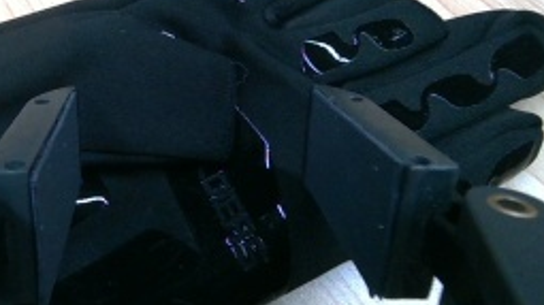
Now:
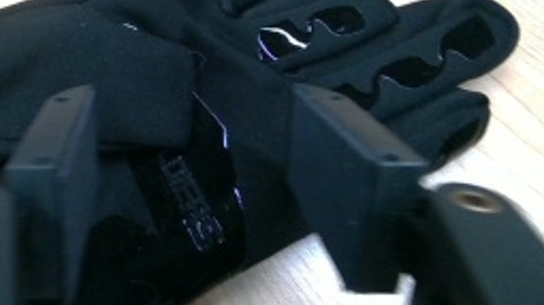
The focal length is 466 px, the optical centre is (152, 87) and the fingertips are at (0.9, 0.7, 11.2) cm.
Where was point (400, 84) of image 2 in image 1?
[450, 102]
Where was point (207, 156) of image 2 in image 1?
[248, 170]
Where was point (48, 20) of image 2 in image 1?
[86, 25]
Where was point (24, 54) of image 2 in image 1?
[64, 60]
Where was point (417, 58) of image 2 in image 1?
[467, 76]
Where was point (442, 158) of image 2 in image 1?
[493, 181]
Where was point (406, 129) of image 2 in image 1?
[456, 149]
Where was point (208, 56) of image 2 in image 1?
[250, 68]
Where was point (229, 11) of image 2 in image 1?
[272, 22]
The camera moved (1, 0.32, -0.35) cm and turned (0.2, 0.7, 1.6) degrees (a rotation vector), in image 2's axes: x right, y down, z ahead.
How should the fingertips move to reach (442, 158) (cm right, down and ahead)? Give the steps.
In image 1: (493, 181)
Lens distortion: small
Corrected for the turn = (493, 181) rotated by (-0.2, -0.7, -1.6) degrees = (487, 172)
Disparity in x = 487 - 442 = 45 px
Pixels from centre = 487 - 152 = 335 px
Depth = (focal length · move right - pixels from centre · move ahead) / disparity = (466 · 1 - 335 · (-0.35)) / 45 = (466 - (-117.25)) / 45 = 583.25 / 45 = 13.0 cm
Right of the camera = (x - centre x) · depth / focal length = (442 - 152) · 13.0 / 466 = 8.1 cm
Down from the camera = (y - centre y) · depth / focal length = (158 - 87) · 13.0 / 466 = 2.0 cm
Offset = (right, down, depth) - fingertips = (8.1, 2.0, 13.0) - (0.9, 0.7, 11.2) = (7.2, 1.3, 1.8) cm
Is that point where the fingertips would close? no
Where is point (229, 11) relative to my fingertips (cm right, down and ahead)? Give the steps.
In image 1: (272, 22)
Lens distortion: small
Corrected for the turn = (272, 22) rotated by (-0.2, -0.7, -1.6) degrees = (264, 21)
Disparity in x = 264 - 229 = 35 px
Pixels from centre = 264 - 152 = 112 px
Depth = (focal length · move right - pixels from centre · move ahead) / disparity = (466 · 1 - 112 · (-0.35)) / 35 = (466 - (-39.2)) / 35 = 505.2 / 35 = 14.4 cm
Right of the camera = (x - centre x) · depth / focal length = (229 - 152) · 14.4 / 466 = 2.4 cm
Down from the camera = (y - centre y) · depth / focal length = (11 - 87) · 14.4 / 466 = -2.3 cm
Offset = (right, down, depth) - fingertips = (2.4, -2.3, 14.4) - (0.9, 0.7, 11.2) = (1.5, -3.0, 3.2) cm
Is that point where the fingertips would close? no
